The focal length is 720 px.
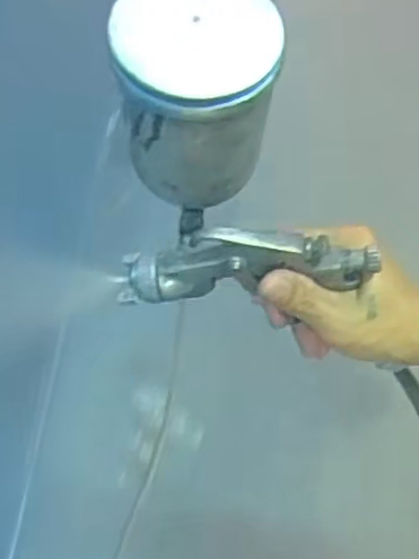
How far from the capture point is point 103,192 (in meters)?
2.25

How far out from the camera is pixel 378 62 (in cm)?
173.9

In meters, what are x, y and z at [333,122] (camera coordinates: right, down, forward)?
(0.317, -0.400, 1.798)

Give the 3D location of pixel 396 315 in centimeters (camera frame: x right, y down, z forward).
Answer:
(11.2, 2.1, 42.3)

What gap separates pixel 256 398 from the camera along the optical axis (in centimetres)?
136.8

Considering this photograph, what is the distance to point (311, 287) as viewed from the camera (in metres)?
0.41

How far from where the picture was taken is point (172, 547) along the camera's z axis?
1156 millimetres

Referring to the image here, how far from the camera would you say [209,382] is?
4.421ft

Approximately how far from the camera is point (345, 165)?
6.041ft

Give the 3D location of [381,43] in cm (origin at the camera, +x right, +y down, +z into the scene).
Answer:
(42.1, -57.8, 172.3)

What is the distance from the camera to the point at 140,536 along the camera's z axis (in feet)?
3.84

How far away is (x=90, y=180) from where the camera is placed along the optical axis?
2.20 metres
